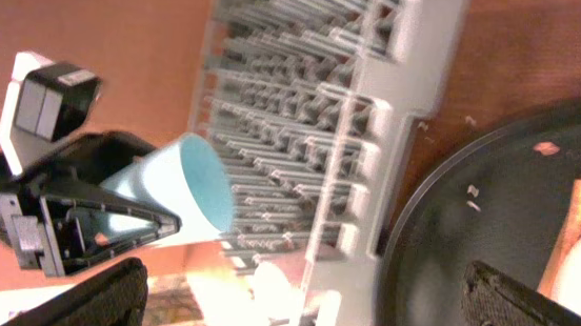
teleop check: sideways distance from claw to the round tray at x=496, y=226?
=> Right by 0.155 m.
Depth estimate for the round tray, please.
=> 0.272 m.
